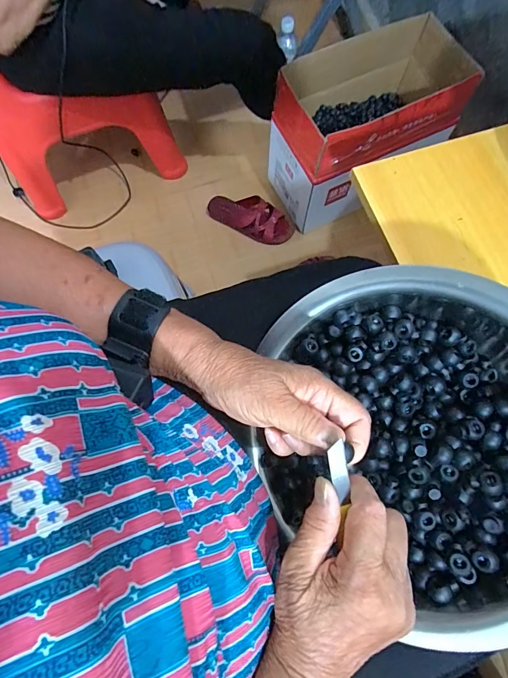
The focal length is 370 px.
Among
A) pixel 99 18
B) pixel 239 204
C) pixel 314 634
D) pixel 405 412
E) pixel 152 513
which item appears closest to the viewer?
pixel 152 513

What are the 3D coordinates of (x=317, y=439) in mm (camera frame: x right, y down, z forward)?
(44, 70, 257)

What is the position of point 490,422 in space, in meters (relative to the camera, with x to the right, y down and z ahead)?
(0.197, 0.069, 0.308)

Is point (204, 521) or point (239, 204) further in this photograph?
point (239, 204)

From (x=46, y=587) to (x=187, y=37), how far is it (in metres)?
0.90

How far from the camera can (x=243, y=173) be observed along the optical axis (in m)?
1.00

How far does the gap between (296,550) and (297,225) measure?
84.0cm

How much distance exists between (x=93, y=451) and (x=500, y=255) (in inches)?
17.48

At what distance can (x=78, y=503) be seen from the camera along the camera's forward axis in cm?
15.8

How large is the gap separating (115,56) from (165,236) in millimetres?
377

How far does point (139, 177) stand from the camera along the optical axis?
3.329 feet

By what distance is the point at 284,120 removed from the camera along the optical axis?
82.3 cm

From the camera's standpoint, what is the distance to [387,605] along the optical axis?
8.27 inches

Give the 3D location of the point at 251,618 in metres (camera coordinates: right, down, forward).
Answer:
(-0.001, 0.176, 0.235)

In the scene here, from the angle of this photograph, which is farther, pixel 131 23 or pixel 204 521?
pixel 131 23

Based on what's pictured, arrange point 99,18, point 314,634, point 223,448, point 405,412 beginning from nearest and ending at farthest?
point 314,634 → point 223,448 → point 405,412 → point 99,18

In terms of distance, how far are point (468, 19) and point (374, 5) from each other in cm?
38.3

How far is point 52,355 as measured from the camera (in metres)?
0.19

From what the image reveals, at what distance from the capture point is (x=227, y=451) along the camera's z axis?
0.29 meters

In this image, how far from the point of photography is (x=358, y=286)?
336mm

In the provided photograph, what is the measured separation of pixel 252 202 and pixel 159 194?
254 millimetres

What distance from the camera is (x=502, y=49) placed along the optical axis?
2.784 feet

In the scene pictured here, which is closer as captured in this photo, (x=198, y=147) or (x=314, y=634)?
(x=314, y=634)
